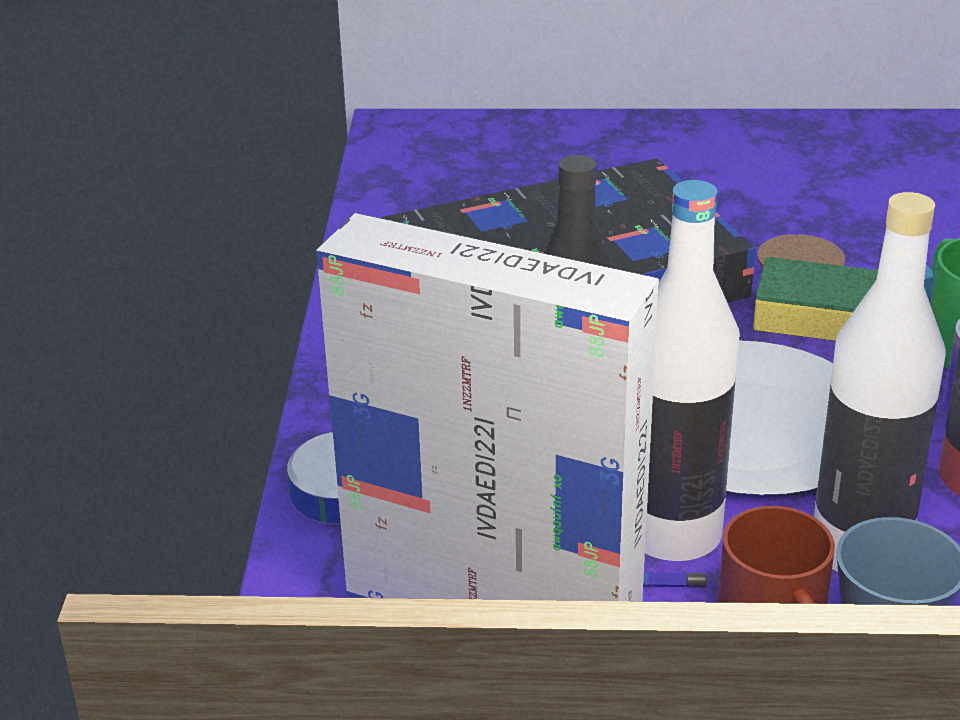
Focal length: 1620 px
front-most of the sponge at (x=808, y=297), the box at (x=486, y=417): box
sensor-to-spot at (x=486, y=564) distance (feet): 4
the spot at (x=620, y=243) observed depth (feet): 5
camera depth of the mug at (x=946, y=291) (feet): 5
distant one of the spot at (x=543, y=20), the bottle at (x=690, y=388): spot at (x=543, y=20)
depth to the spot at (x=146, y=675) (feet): 3
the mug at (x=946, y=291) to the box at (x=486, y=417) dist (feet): 2
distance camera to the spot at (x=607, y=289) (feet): 3
